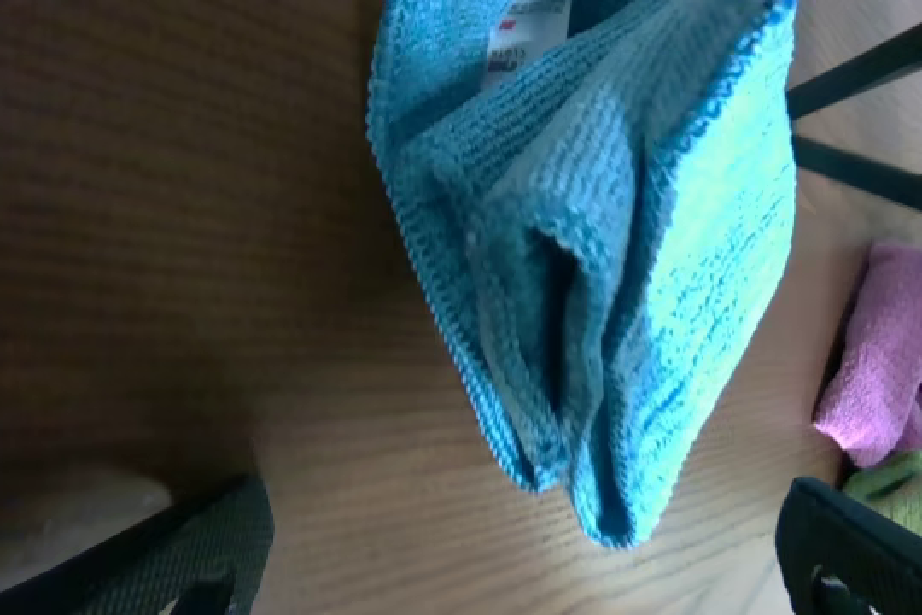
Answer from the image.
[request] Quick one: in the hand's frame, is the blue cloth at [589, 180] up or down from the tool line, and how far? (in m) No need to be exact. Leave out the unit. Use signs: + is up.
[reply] 0.05
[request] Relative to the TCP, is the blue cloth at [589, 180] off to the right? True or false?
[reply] true
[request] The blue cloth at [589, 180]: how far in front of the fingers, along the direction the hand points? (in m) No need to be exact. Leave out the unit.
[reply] 0.01
